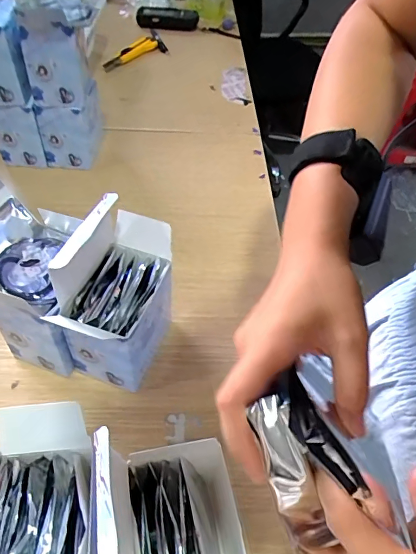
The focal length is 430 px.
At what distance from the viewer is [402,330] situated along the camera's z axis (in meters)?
0.327

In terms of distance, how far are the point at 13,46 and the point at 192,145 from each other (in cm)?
29.2

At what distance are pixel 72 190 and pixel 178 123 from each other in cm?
23.9

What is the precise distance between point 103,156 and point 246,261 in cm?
29.7

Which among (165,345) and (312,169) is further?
(165,345)

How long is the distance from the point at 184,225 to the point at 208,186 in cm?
10.1

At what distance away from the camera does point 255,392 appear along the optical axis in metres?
0.213

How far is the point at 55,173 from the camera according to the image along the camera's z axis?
0.661m

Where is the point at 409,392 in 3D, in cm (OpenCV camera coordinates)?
(13.8, 7.9, 30.3)

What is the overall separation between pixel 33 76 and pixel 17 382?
0.393 m

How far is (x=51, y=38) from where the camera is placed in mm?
522

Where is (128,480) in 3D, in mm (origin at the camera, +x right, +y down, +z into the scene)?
(-53, 136, 290)

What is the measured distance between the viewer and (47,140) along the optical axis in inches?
24.65

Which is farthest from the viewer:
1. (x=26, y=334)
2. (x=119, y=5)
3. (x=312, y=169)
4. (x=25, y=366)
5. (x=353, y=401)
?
(x=119, y=5)

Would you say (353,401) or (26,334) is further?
(26,334)

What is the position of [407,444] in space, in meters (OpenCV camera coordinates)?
(0.135, 0.113, 0.299)

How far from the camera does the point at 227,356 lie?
0.465m

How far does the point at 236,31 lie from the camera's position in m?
1.056

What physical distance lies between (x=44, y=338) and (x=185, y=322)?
158mm

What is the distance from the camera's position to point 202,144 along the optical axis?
0.714 m

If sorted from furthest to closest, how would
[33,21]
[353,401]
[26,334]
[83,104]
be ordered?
[83,104], [33,21], [26,334], [353,401]

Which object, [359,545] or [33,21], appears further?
[33,21]

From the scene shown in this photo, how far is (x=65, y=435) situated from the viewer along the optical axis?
0.293 meters
